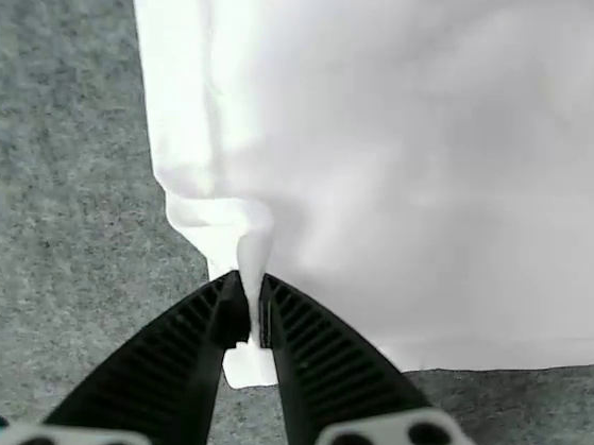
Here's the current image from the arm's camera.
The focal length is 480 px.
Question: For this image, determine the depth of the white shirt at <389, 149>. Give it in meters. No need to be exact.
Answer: about 0.15 meters

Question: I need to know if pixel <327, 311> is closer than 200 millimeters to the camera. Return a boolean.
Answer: true

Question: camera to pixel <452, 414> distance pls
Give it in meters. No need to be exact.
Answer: about 0.23 meters

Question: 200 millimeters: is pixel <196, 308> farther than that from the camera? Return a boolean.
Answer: false

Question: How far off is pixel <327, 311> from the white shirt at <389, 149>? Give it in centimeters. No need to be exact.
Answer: about 6 centimeters

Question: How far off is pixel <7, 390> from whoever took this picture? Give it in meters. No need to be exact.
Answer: about 0.21 meters

